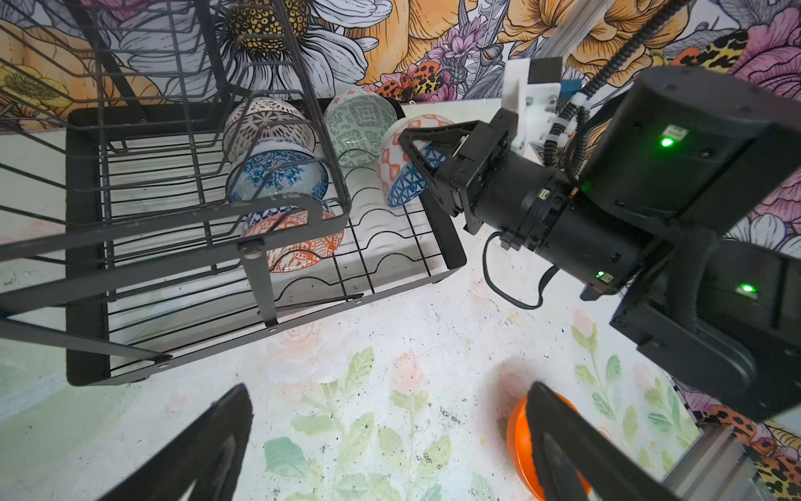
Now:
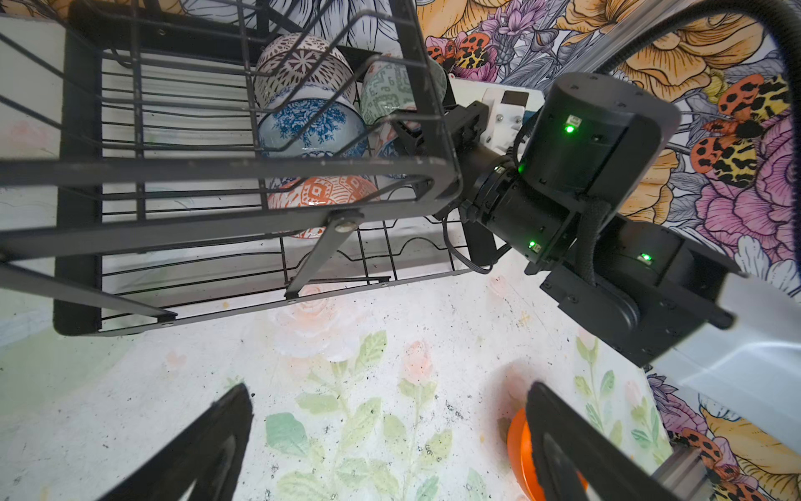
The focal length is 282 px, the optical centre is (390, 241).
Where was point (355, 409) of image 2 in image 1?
[349, 426]
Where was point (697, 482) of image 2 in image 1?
[735, 462]
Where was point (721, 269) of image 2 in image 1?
moved
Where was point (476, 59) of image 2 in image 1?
[432, 83]
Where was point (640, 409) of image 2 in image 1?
[654, 391]
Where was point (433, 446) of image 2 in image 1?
[432, 453]
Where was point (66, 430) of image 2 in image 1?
[86, 475]
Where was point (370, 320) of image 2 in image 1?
[356, 339]
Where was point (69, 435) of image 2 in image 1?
[88, 480]
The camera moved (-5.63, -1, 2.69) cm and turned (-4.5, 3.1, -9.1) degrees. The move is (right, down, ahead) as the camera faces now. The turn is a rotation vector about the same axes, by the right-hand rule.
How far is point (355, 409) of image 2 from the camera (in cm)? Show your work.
In image 1: (349, 426)
Lens distortion: small, but non-square pixels can throw off triangulation
Depth ≈ 31.4 cm
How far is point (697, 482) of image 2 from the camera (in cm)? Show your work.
In image 1: (735, 462)
Lens distortion: small, but non-square pixels can throw off triangulation
Depth ≈ 50.4 cm
